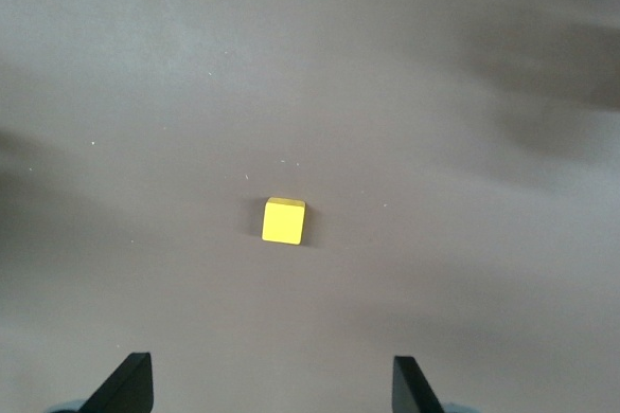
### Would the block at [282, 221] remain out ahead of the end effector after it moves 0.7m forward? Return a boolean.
false

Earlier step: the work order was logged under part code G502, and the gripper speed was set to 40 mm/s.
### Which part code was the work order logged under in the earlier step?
The work order was logged under part code G502.

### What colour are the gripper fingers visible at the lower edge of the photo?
The gripper fingers are black.

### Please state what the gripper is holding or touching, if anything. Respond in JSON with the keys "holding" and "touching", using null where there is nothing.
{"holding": null, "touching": null}

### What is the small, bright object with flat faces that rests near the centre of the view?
A small cube-shaped block

